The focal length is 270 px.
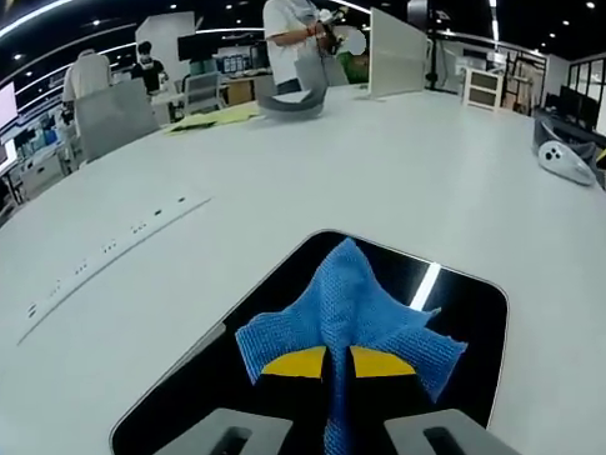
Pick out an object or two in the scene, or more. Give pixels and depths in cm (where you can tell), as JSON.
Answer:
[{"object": "white shirt", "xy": [280, 19], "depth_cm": 108.1}, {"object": "mirror", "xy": [467, 300]}, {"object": "white table", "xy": [441, 189], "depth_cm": 27.4}]

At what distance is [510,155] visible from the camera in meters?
0.381

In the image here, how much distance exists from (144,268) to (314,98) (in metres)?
0.533

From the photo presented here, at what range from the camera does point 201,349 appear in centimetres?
13.3

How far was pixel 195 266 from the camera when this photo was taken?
199 millimetres

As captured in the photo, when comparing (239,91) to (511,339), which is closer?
(511,339)

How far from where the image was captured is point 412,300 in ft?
0.491

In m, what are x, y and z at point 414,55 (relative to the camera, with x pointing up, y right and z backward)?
(0.871, 0.531, -1.034)

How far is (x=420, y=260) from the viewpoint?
17.7cm

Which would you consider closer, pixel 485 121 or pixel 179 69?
pixel 485 121

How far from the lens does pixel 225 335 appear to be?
0.141 metres

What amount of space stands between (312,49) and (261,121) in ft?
3.049

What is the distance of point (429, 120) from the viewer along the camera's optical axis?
0.579 metres

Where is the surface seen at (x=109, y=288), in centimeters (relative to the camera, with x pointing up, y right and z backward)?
(-5.1, -17.2, -18.2)

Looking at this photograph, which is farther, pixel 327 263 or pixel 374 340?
pixel 327 263

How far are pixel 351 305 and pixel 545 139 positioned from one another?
22.14 inches

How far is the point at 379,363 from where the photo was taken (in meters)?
0.086

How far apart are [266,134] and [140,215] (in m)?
0.306
